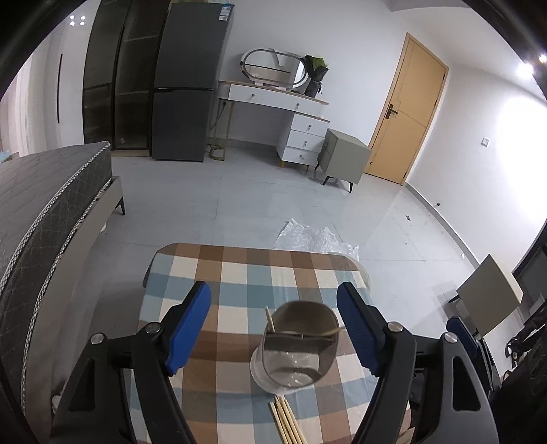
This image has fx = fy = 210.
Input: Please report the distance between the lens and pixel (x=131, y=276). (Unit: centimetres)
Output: The camera sees pixel (x=131, y=276) at a depth of 75.5 centimeters.
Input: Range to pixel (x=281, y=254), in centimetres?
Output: The camera depth at pixel (x=281, y=254) is 58.8 centimeters.
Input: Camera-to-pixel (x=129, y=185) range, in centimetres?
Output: The camera's distance to pixel (x=129, y=185) comes out to 121.9 centimeters.
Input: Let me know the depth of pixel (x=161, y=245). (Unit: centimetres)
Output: The range from the camera to pixel (x=161, y=245) is 93.3 centimeters.
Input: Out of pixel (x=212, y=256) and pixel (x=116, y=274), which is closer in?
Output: Out of pixel (x=212, y=256) and pixel (x=116, y=274), closest to the camera is pixel (x=212, y=256).
